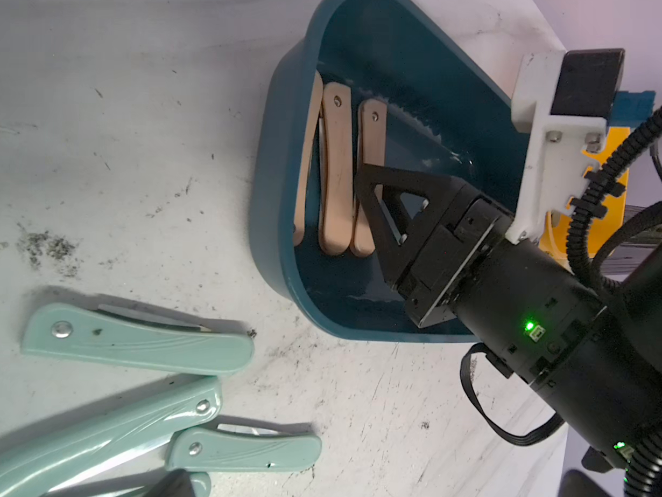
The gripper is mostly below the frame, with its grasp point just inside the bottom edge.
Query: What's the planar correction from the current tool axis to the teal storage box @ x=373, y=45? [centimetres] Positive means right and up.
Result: [-0.4, 10.9]
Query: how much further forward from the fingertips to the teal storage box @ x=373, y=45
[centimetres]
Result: 18.9
